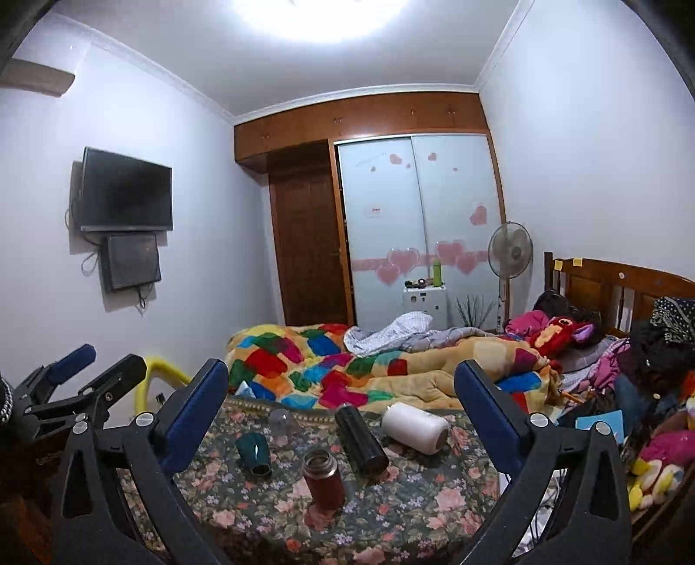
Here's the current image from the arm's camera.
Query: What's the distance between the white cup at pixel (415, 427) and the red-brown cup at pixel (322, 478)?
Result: 219 mm
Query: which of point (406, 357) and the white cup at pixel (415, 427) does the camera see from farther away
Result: point (406, 357)
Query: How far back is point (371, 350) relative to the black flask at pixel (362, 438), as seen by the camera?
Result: 703 mm
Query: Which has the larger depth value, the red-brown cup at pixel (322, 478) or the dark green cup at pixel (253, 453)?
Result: the dark green cup
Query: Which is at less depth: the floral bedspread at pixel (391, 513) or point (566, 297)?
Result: the floral bedspread at pixel (391, 513)
